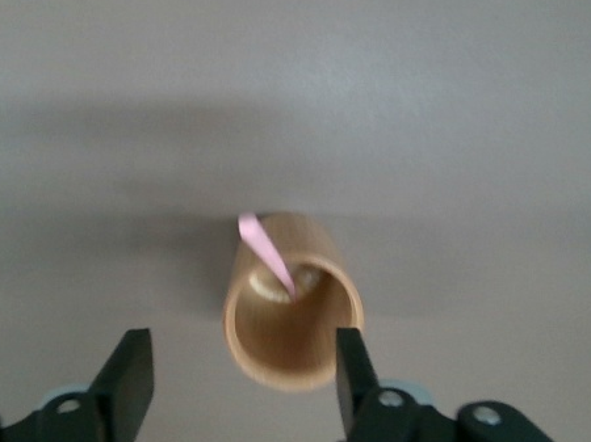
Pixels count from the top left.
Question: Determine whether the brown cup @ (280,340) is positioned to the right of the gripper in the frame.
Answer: Yes

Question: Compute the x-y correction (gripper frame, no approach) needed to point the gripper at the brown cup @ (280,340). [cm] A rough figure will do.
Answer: Right by 2 cm, down by 8 cm

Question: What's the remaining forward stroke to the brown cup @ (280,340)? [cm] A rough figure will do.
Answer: Around 18 cm

